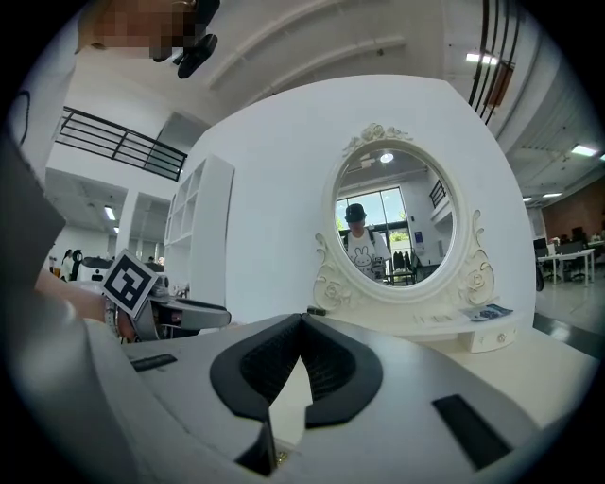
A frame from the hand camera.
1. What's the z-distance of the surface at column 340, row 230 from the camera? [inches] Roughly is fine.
Approximately 21 inches
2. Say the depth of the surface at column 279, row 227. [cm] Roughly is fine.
Approximately 72 centimetres
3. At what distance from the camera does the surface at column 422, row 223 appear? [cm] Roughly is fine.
Approximately 43 centimetres
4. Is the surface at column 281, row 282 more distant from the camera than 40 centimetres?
Yes
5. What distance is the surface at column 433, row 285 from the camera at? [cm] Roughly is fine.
Approximately 33 centimetres
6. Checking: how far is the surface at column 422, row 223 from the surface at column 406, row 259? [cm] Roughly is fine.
Approximately 15 centimetres
